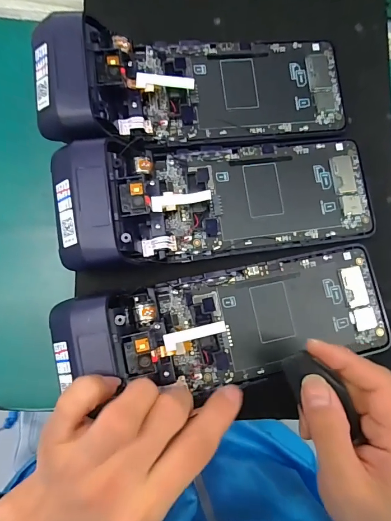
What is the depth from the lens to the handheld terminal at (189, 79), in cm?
24.2
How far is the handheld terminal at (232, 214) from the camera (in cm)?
23.3
